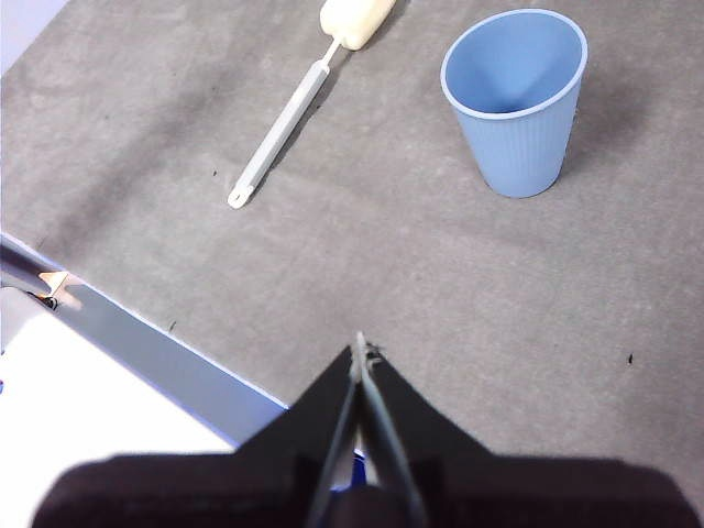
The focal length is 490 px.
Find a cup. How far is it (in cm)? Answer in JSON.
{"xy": [516, 99], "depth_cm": 36.6}
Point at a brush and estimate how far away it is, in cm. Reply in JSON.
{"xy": [292, 110], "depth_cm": 47.7}
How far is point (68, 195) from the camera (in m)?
0.545
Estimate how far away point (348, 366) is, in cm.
11.5
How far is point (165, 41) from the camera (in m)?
0.613
